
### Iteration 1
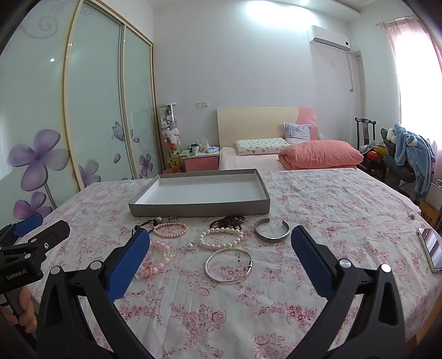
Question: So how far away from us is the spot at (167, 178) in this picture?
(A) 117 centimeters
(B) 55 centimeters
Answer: (B) 55 centimeters

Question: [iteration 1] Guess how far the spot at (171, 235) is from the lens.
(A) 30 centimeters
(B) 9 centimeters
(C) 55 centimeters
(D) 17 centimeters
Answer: (A) 30 centimeters


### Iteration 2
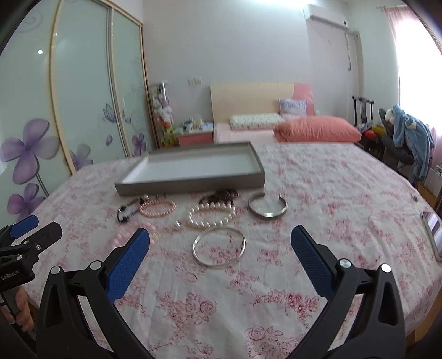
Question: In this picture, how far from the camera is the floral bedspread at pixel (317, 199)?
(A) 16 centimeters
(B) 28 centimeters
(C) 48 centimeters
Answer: (B) 28 centimeters


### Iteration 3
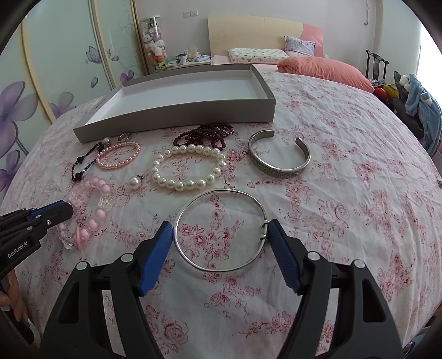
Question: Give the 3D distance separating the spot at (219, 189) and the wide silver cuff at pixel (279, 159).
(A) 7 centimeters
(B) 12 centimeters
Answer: (A) 7 centimeters

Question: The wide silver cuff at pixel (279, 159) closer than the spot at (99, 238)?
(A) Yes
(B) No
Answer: (B) No

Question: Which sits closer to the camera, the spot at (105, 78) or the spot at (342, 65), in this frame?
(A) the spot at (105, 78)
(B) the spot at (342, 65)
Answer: (B) the spot at (342, 65)


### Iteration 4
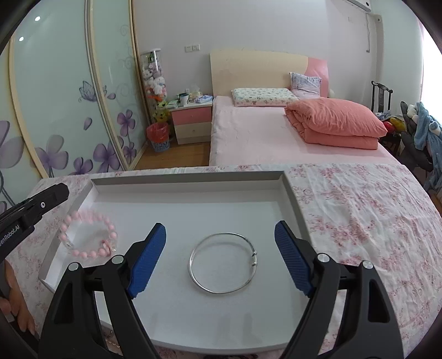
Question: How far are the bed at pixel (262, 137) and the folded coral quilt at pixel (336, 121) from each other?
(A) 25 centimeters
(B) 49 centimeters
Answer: (B) 49 centimeters


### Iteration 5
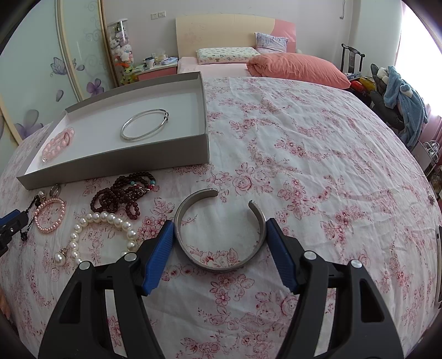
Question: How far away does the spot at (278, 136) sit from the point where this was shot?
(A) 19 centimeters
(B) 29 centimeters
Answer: (A) 19 centimeters

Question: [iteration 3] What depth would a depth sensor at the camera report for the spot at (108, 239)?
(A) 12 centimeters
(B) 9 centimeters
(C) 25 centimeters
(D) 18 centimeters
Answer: (A) 12 centimeters

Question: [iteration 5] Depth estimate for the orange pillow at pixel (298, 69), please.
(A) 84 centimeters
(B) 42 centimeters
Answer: (A) 84 centimeters

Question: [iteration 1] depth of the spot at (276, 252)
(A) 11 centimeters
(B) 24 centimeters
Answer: (B) 24 centimeters

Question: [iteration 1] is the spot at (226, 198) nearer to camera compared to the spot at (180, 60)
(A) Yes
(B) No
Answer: (A) Yes

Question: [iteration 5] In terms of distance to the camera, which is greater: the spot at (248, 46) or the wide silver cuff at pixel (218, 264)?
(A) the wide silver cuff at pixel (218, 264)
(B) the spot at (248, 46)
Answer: (B) the spot at (248, 46)

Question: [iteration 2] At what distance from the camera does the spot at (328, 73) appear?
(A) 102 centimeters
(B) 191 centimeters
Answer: (B) 191 centimeters

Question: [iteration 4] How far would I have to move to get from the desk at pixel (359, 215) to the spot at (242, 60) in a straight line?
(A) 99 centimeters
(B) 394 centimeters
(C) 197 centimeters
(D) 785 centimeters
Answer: (C) 197 centimeters

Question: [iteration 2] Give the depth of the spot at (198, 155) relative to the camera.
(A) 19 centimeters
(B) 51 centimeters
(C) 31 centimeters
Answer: (B) 51 centimeters

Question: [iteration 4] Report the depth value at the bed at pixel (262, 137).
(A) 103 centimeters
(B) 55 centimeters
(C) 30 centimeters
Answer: (A) 103 centimeters

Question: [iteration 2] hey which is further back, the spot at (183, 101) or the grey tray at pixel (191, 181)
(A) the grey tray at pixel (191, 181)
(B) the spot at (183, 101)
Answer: (B) the spot at (183, 101)

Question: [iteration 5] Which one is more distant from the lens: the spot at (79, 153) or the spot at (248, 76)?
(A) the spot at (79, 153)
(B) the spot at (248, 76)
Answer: (B) the spot at (248, 76)

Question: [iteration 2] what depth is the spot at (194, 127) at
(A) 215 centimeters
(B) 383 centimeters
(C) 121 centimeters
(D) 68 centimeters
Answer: (A) 215 centimeters

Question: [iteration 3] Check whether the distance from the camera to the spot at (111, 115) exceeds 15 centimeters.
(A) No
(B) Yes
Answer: (B) Yes

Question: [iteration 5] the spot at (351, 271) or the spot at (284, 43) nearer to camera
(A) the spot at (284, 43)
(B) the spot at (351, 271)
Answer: (B) the spot at (351, 271)

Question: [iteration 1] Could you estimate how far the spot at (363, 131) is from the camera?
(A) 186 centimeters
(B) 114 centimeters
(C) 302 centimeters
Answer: (A) 186 centimeters

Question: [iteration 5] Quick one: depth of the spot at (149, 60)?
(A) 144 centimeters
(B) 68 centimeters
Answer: (A) 144 centimeters

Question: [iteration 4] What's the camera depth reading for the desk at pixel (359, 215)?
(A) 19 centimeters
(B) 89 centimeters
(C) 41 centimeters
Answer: (A) 19 centimeters

